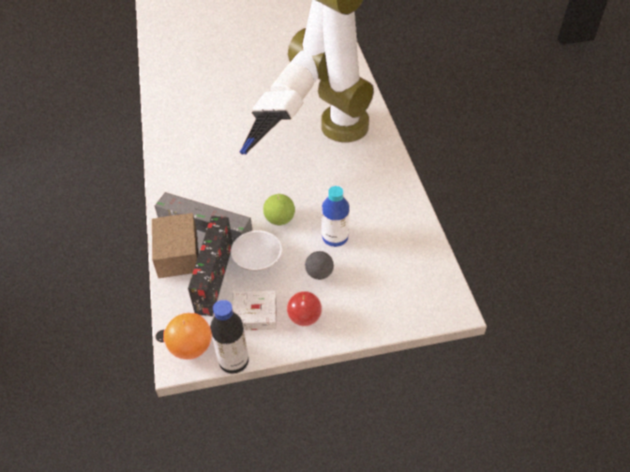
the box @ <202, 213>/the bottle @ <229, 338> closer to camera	bottle
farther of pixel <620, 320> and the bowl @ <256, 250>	pixel <620, 320>
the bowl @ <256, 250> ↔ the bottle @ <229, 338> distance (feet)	1.0
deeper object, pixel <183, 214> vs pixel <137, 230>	pixel <137, 230>
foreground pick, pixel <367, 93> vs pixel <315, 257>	pixel <315, 257>
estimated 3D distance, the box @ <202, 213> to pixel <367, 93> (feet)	1.5
